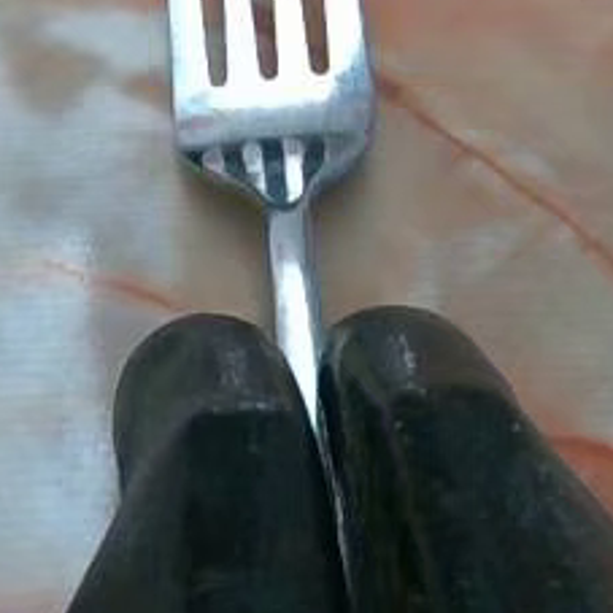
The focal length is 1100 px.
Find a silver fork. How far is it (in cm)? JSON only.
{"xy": [290, 133], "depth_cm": 11.3}
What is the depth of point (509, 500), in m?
0.07
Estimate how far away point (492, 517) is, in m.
0.06
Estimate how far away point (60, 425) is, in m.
0.11
